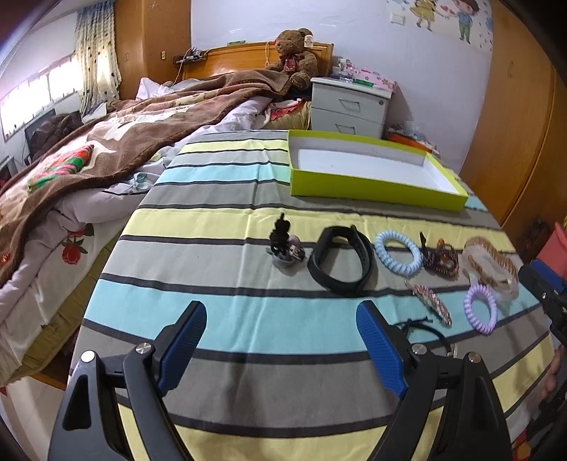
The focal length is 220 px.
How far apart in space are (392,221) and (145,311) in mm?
266

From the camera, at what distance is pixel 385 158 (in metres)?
0.349

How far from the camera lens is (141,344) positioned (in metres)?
0.069

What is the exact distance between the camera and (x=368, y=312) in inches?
3.94

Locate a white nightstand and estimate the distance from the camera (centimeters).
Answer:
(349, 106), 87.8 centimeters

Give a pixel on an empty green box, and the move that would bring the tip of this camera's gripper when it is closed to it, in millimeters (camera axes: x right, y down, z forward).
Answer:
(372, 170), offset (145, -150, 177)

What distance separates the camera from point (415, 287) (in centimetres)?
16.5

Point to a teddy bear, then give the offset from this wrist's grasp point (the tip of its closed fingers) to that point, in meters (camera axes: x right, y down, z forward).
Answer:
[296,57], offset (0.093, -1.106, 0.777)

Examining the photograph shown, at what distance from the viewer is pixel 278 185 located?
263 mm

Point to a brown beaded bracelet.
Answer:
(441, 261)

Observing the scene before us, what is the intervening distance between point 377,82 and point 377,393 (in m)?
1.408

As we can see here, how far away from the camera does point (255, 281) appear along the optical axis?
0.172m

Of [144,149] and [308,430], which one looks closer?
[308,430]

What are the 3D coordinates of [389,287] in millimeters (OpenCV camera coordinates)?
(95, 38, 171)

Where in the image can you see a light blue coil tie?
[397, 252]

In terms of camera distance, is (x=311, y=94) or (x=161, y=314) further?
(x=311, y=94)

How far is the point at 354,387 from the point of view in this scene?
0.379 ft

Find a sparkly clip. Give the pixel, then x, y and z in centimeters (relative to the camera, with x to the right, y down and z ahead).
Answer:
(432, 303), at (13.5, 5.3, 15.3)

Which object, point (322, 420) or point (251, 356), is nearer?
point (322, 420)

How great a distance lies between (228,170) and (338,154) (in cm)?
18.5

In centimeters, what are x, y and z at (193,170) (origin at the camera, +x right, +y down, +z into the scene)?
(-12.9, -11.0, 29.5)

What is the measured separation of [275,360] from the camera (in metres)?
0.129

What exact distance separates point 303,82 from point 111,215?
1.064 m
